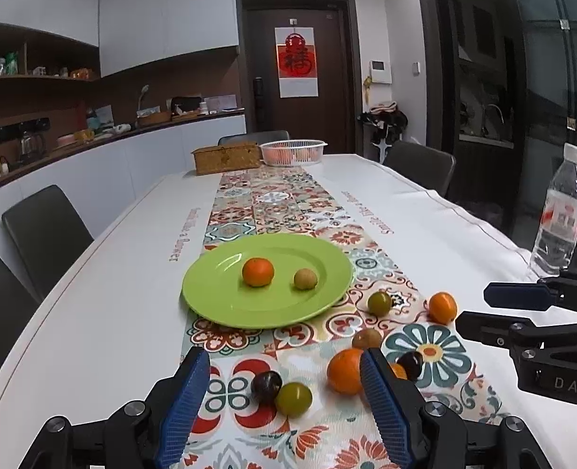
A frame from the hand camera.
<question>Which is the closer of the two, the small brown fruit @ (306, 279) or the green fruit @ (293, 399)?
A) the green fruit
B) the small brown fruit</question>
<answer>A</answer>
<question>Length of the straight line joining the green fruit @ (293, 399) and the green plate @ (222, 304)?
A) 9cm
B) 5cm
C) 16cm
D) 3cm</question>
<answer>C</answer>
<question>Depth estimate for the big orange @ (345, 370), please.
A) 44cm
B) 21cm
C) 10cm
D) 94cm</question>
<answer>B</answer>
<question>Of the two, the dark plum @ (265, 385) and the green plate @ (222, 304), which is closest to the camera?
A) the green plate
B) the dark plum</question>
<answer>B</answer>
